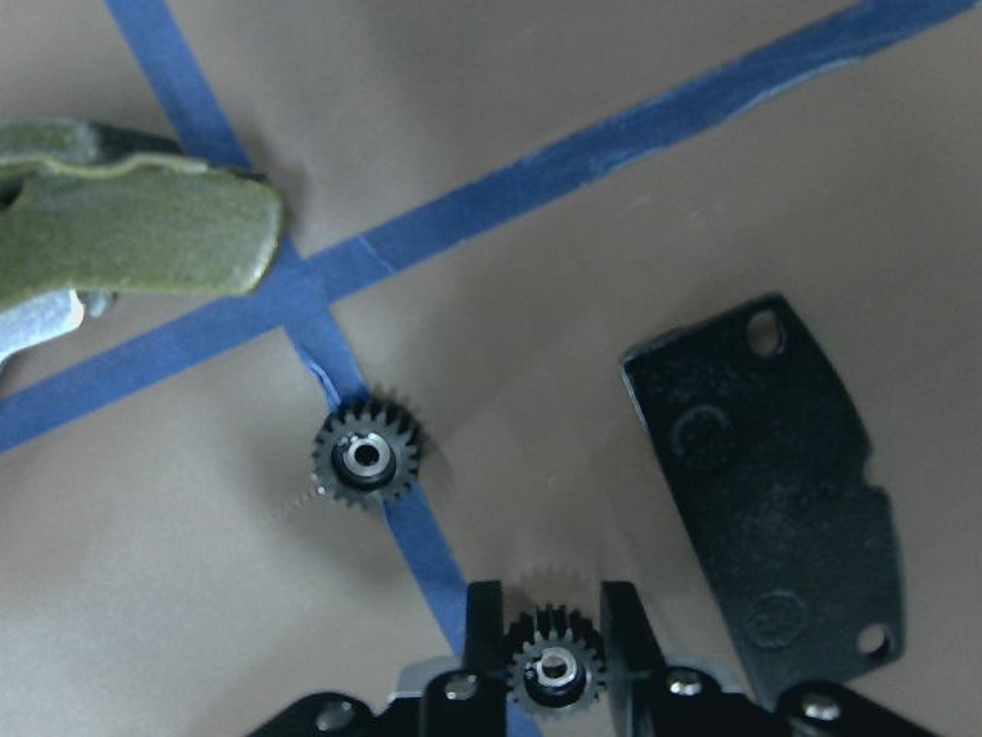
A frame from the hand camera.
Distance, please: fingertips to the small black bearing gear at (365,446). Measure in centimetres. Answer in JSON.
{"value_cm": 5.9}
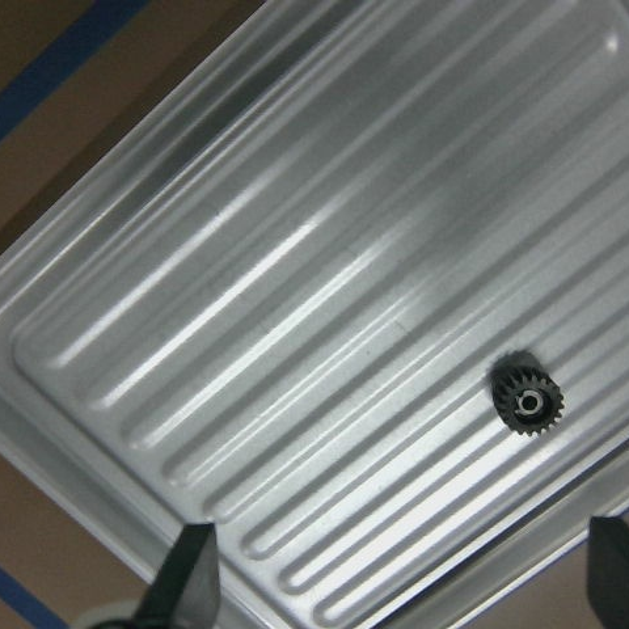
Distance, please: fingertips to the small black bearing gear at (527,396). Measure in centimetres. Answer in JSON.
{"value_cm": 6.9}
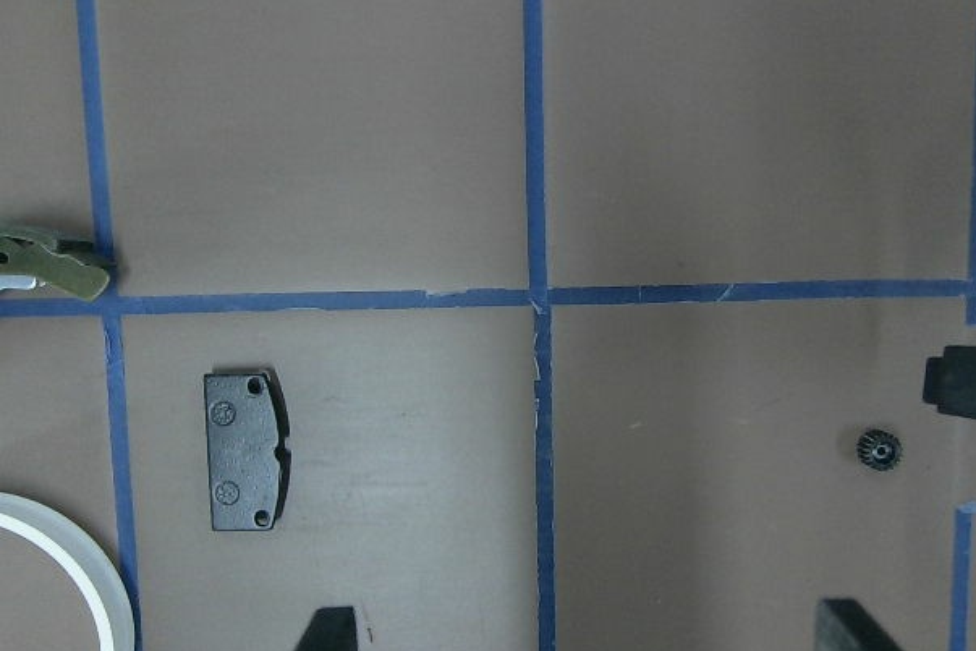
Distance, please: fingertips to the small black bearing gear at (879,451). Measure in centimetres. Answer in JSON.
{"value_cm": 32.2}
